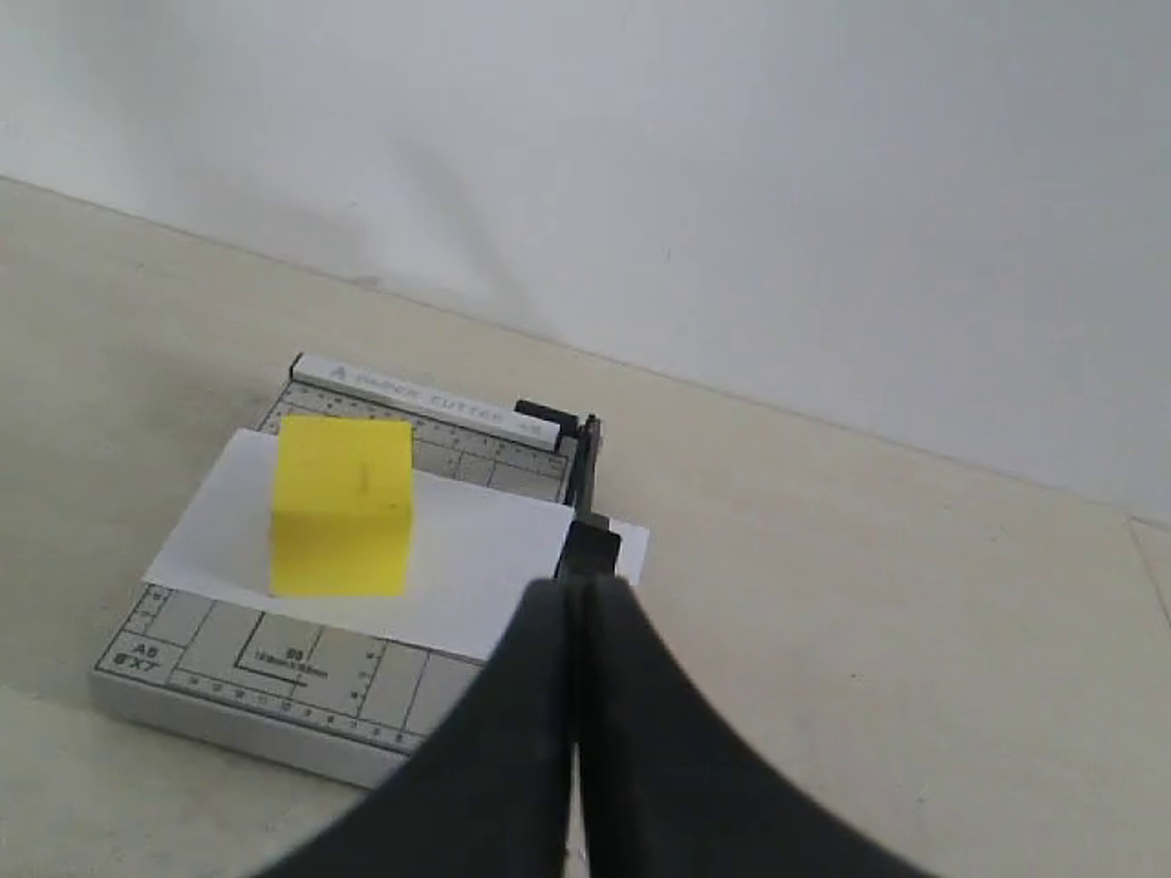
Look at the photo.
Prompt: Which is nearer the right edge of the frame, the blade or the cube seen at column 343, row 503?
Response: the blade

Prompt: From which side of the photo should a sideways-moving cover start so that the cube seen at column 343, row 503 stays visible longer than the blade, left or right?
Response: right

